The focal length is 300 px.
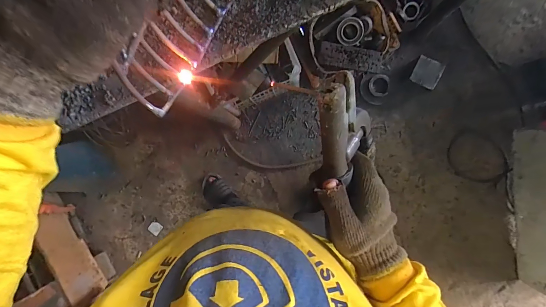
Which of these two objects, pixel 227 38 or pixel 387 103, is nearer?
pixel 227 38

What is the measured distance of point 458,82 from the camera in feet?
3.752

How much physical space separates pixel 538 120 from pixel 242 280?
1.326 meters

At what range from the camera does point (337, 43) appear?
0.995 meters

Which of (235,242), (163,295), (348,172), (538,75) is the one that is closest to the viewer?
(163,295)

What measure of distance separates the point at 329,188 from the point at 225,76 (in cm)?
85.1

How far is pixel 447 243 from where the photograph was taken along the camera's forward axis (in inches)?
47.34

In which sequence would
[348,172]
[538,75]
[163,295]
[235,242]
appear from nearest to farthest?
[163,295]
[235,242]
[348,172]
[538,75]

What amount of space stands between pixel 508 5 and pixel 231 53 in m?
1.247

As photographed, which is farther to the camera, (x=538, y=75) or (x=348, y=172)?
(x=538, y=75)

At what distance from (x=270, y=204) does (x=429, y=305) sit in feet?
3.152

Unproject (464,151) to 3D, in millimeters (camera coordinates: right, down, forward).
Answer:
(739, -9, 1156)

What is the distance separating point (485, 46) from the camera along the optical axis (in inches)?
45.15

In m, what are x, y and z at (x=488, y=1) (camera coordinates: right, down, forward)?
(0.781, -0.551, 1.084)

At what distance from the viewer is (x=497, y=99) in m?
1.140

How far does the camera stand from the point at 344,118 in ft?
0.923

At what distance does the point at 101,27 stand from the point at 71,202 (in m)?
1.365

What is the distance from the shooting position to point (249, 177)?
4.095 ft

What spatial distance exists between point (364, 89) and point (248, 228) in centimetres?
100.2

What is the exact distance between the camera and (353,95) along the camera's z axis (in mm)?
280

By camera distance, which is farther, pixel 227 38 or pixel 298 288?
pixel 227 38

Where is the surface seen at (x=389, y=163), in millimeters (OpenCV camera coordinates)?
(471, 39, 1214)

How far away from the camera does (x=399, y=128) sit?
118.7cm
